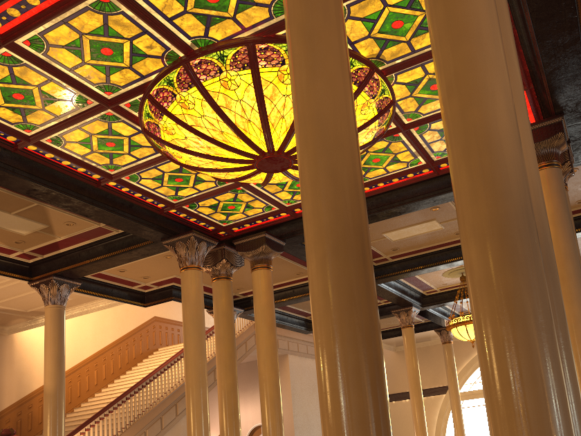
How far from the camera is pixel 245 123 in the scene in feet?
21.9

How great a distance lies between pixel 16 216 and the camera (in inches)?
376

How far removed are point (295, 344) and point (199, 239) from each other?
12.3m

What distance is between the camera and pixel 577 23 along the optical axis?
5.84 meters

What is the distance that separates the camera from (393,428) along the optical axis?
2432cm

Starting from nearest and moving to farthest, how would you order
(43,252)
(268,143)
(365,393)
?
1. (365,393)
2. (268,143)
3. (43,252)

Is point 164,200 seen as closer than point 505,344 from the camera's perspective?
No

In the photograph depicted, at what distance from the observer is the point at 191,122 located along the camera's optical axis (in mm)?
6783

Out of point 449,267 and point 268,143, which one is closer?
point 268,143

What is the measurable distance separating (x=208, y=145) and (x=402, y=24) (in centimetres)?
244

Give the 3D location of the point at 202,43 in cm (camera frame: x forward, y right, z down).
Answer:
(619, -85, -165)

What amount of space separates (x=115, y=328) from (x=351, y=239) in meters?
17.6

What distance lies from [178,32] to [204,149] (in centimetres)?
145

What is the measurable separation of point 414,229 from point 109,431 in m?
7.93

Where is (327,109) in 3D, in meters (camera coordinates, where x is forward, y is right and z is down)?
(3.33, 0.19, -0.57)

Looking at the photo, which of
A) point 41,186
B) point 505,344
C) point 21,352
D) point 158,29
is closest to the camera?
point 505,344

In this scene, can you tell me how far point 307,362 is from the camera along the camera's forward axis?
71.6ft

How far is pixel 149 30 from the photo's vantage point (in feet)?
19.7

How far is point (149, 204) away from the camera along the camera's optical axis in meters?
9.46

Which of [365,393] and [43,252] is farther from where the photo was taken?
[43,252]

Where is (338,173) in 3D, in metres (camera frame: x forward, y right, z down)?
(3.19, 0.25, -0.23)

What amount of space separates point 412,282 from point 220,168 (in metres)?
8.91

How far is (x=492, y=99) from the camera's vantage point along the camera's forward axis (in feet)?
9.40
